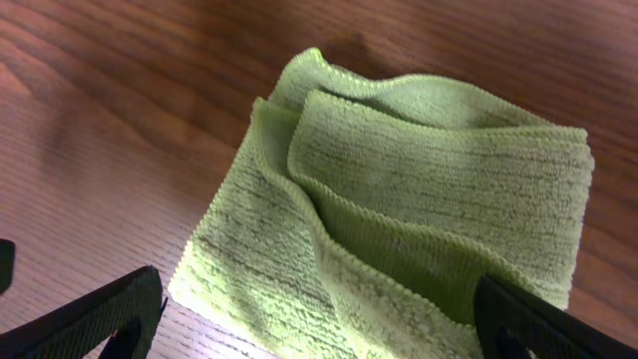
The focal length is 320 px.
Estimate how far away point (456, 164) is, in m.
0.141
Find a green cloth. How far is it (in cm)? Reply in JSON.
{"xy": [429, 199], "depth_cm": 14.0}
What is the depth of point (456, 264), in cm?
10.7
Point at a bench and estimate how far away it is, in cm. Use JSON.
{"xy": [120, 81], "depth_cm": 17.7}
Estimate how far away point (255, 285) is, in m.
0.140
